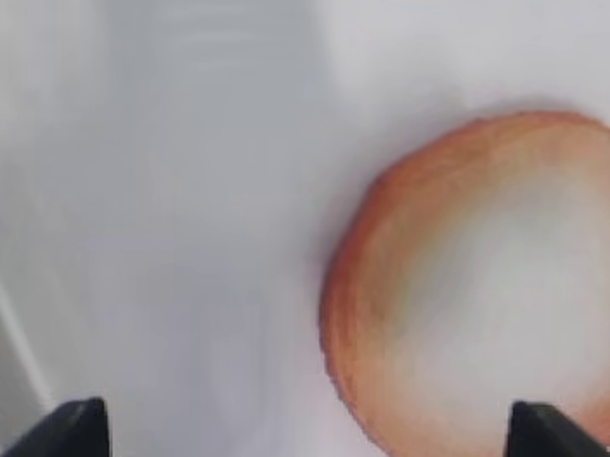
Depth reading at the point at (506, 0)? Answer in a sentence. The camera is separated from the point at (506, 0) by 204 mm.
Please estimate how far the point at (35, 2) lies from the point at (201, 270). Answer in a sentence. distance from the point at (35, 2) to the point at (201, 270) is roughly 70 mm
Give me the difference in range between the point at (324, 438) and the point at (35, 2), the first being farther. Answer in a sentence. Subtracting the depth of the point at (35, 2) from that of the point at (324, 438) gives 51 mm.
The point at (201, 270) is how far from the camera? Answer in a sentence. In this image, the depth of the point at (201, 270) is roughly 204 mm.
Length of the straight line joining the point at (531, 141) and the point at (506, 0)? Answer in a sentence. The vector from the point at (531, 141) to the point at (506, 0) has a length of 35 mm.
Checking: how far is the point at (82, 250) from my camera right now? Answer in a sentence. Measured from the camera, the point at (82, 250) is 192 mm away.
